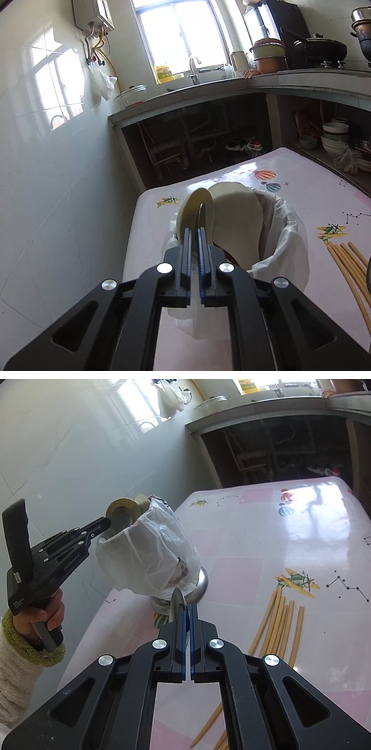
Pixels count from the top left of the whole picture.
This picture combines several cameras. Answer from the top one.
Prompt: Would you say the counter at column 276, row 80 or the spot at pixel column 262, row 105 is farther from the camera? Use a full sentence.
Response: Of the counter at column 276, row 80 and the spot at pixel column 262, row 105, the one farther from the camera is the spot at pixel column 262, row 105.

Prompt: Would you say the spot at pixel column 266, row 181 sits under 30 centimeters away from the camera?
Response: no

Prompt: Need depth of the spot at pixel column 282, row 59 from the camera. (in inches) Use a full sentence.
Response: In camera coordinates, the spot at pixel column 282, row 59 has a depth of 27.9 inches.

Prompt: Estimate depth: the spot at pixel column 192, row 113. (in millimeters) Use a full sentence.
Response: From the viewpoint of this photo, the spot at pixel column 192, row 113 is 1164 millimeters away.

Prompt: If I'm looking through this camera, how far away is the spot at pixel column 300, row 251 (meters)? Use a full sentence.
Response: Seen from the camera, the spot at pixel column 300, row 251 lies at a depth of 0.100 meters.

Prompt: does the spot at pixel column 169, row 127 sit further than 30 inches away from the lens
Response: yes

